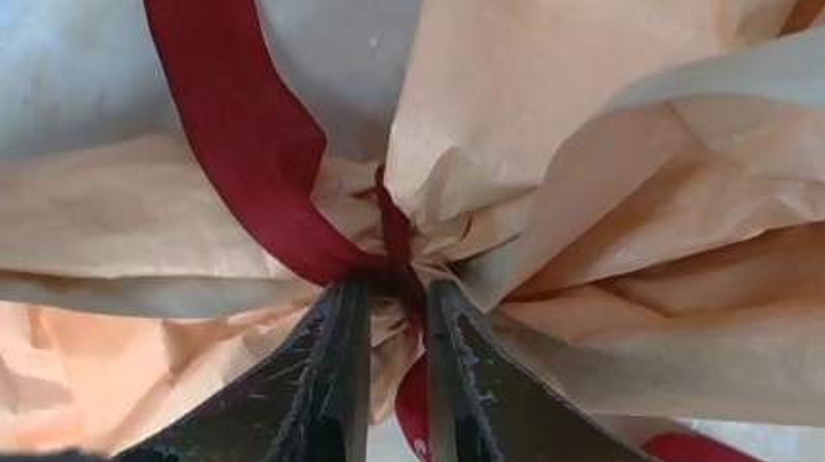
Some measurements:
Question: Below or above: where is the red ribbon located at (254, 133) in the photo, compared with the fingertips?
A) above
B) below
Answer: A

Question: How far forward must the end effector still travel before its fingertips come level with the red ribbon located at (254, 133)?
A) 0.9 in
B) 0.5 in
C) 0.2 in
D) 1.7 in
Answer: D

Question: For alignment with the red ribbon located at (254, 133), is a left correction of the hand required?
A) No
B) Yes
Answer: B

